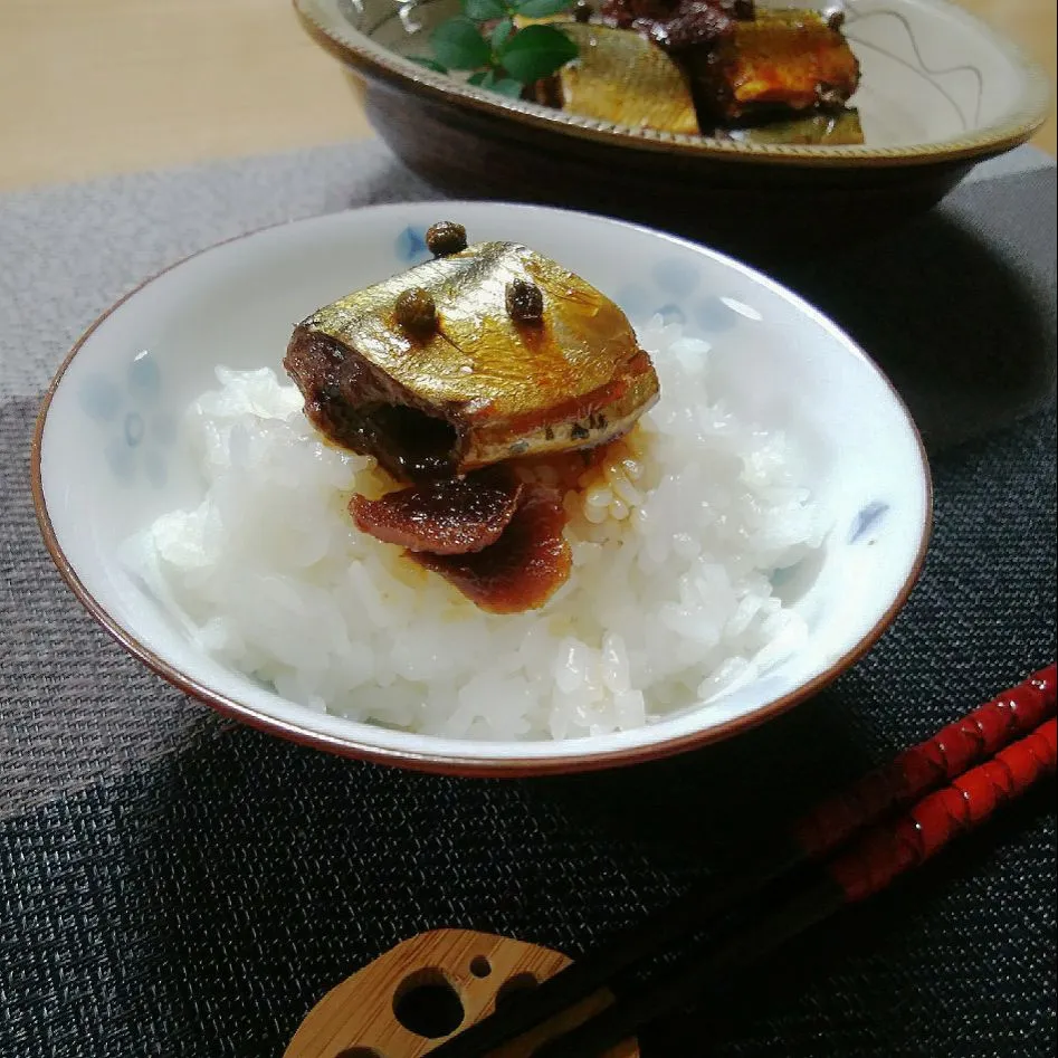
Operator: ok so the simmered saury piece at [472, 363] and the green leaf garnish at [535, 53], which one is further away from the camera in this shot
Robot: The green leaf garnish.
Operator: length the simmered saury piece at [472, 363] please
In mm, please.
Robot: 47 mm.
